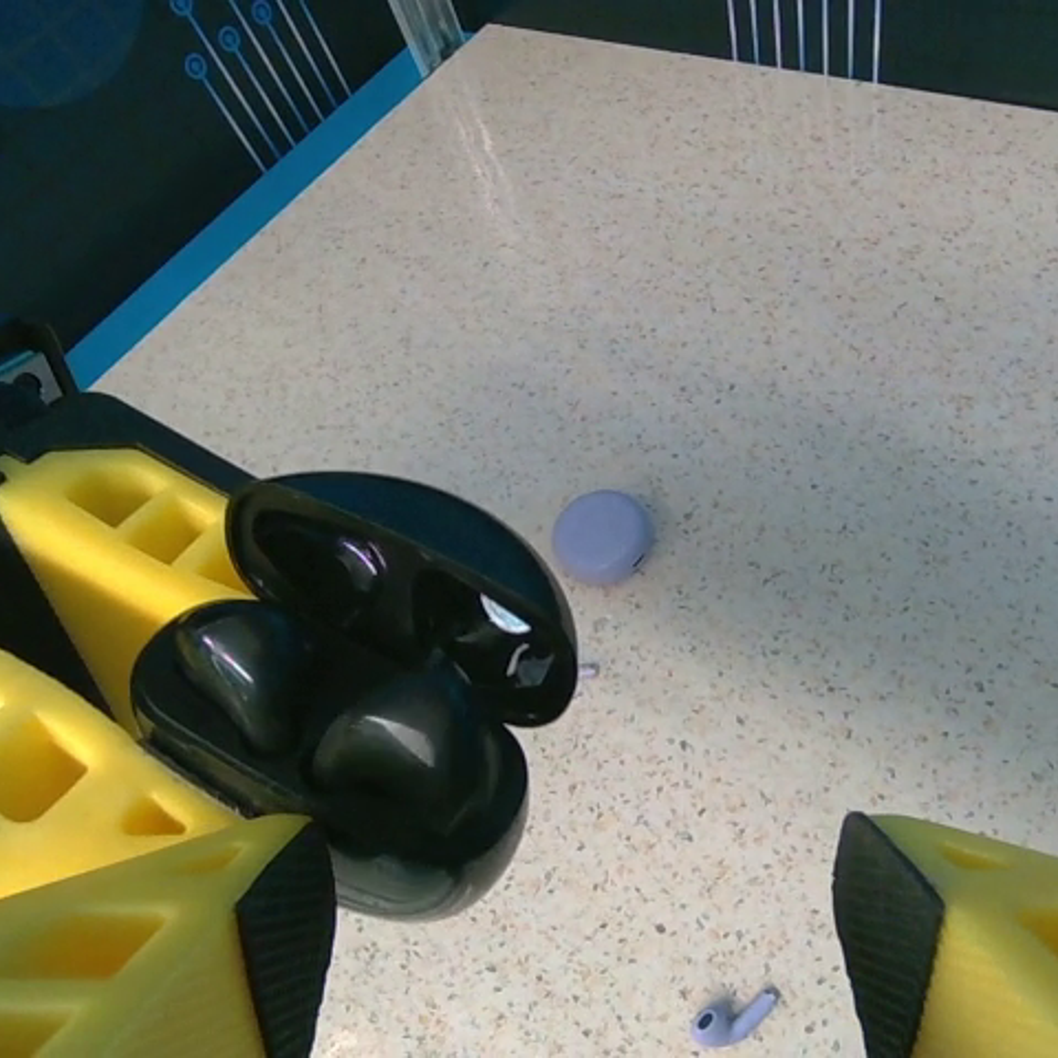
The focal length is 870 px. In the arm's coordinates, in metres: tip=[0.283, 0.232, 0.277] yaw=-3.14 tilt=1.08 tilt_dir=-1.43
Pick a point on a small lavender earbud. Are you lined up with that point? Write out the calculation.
Small lavender earbud: pixel (717, 1026)
Going straight down, the gripper lands at: (771, 1042)
Offset right in the picture ≈ -0.018 m
Offset up in the picture ≈ 0.004 m
Picture right, in the arm's axes = (cos(yaw), sin(yaw)) = (cos(-3.14), sin(-3.14)) = (-1.000, -0.002)
Picture up, in the arm's axes = (-sin(yaw), cos(yaw)) = (0.002, -1.000)
Move = offset right · picture right + offset up · picture up = -0.018 · (-1.000, -0.002) + 0.004 · (0.002, -1.000) = (0.018, -0.004) m
Target = tip + move = (0.283, 0.232) + (0.018, -0.004) = (0.301, 0.228) m
Length of the move = √(0.018² + (-0.004)²) = 0.018 m
Lined up (within 0.02 m)? 0.018 < 0.02, so yes
